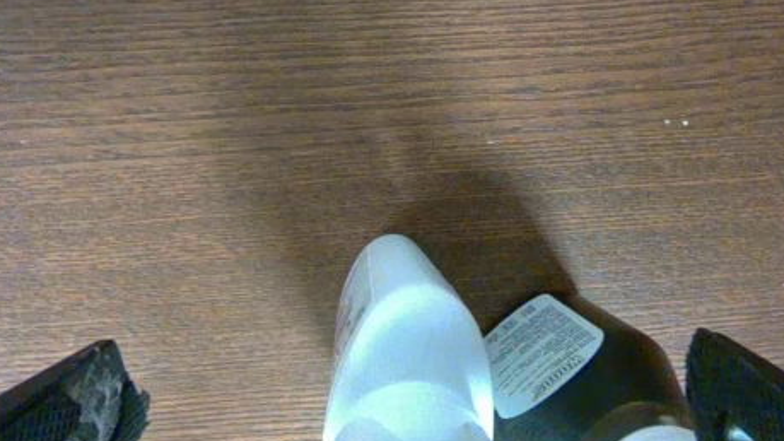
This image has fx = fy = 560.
To be horizontally centred in the wrist-camera photo, does the white label @ column 544, row 342 need to move right or left? Answer: left
would the gripper's fingertips end up short of the white label @ column 544, row 342 after going 7.9 cm forward? Write 1 for yes and 0 for no. Answer: 0
